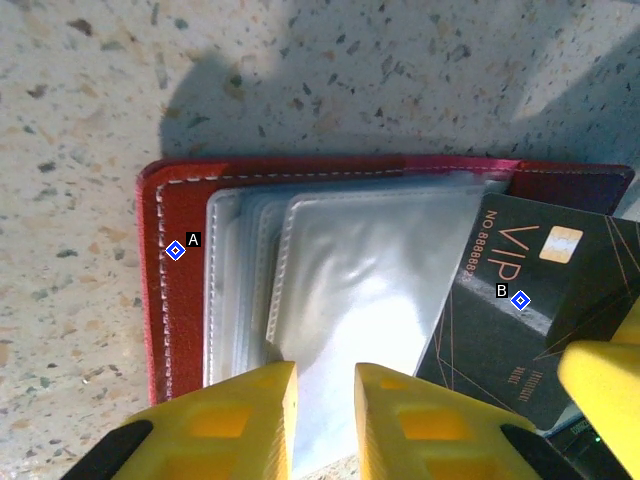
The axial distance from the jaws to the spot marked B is 35 millimeters.
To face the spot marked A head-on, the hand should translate 27 millimeters to the left and 39 millimeters up.
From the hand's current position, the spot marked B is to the right.
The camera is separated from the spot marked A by 71 millimeters.
